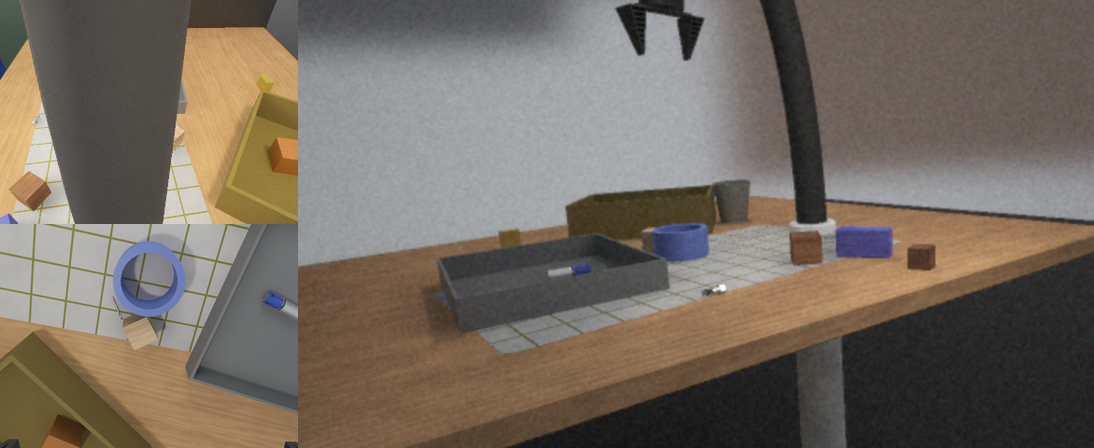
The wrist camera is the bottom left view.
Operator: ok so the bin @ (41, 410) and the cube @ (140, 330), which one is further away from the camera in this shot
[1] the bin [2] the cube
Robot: 1
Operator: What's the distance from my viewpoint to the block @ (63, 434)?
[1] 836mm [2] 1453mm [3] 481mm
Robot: 3
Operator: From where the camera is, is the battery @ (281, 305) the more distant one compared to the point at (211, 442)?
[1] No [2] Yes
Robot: 1
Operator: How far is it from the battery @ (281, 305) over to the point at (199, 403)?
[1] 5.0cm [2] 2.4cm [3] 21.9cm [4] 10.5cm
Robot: 3
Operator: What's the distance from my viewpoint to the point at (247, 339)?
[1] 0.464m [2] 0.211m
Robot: 1
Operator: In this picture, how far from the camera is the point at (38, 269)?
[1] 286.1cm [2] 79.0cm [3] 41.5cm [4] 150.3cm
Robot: 3
